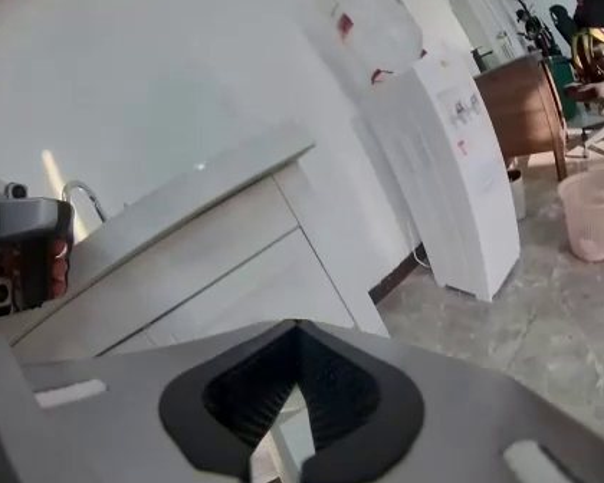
how far point 383,170 from point 319,112
A: 137.0 centimetres
B: 21.3 centimetres
C: 39.6 centimetres
D: 73.7 centimetres
C

What distance separates the cabinet at pixel 207,260 from the camera?
A: 15.7 centimetres
B: 60.3 centimetres
C: 30.8 centimetres
C

Tell me the distance from the camera to point 236,318.
A: 113.8 centimetres
B: 61.7 centimetres
C: 33.5 centimetres
D: 18.2 centimetres
C

How far apart, point to point, are point 472,222 and point 469,95?
A: 41.8 centimetres
B: 25.0 centimetres
C: 69.9 centimetres
D: 116.9 centimetres
A

Guess how far point 439,283 is from the lens.
A: 289.2 centimetres
B: 512.5 centimetres
C: 163.2 centimetres
D: 92.1 centimetres
D

What's the camera depth reading for point 472,222?
A: 34.5 centimetres
B: 101.4 centimetres
C: 59.1 centimetres
D: 173.9 centimetres
C

Going by depth from the camera, is point 383,170 the nearer one relative to point 179,269?
A: No
B: Yes
A

